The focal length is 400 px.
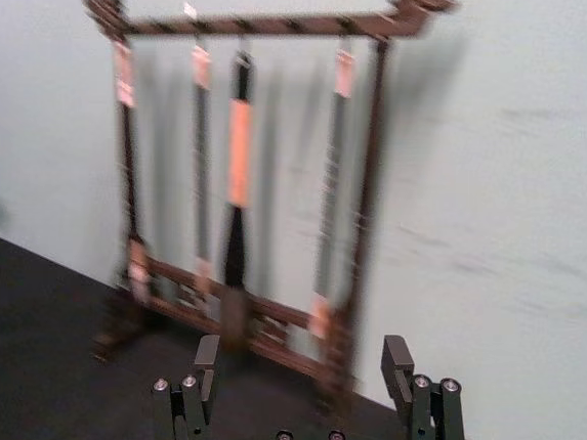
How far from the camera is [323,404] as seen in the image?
325 millimetres

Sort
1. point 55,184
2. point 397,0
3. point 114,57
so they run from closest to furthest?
point 397,0 → point 114,57 → point 55,184

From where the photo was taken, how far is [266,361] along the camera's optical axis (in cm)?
44.7

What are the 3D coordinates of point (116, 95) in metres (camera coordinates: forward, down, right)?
(0.485, -0.152, -0.216)

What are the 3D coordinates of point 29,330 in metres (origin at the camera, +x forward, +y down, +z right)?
(0.470, 0.132, -0.316)

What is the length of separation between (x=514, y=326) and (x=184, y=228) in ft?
1.141

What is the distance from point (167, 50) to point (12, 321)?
37.7cm

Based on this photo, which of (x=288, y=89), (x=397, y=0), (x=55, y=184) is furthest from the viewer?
(x=55, y=184)

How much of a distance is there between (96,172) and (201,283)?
0.274m

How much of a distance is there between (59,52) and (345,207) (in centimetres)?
43.7

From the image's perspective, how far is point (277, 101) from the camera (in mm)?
368

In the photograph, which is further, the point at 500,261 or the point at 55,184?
the point at 55,184

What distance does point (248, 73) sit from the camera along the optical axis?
0.973ft

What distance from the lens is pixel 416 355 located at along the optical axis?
36.5cm

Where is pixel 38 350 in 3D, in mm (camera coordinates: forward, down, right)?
(438, 146, -284)

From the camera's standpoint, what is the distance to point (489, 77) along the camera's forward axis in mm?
282

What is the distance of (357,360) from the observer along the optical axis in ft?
1.308

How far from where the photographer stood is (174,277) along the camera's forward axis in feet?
1.346

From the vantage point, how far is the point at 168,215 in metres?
0.482

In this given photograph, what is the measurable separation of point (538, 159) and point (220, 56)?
0.941 ft

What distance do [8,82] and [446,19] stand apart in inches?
24.36

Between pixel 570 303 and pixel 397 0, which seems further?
pixel 570 303

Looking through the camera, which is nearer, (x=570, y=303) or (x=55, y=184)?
(x=570, y=303)
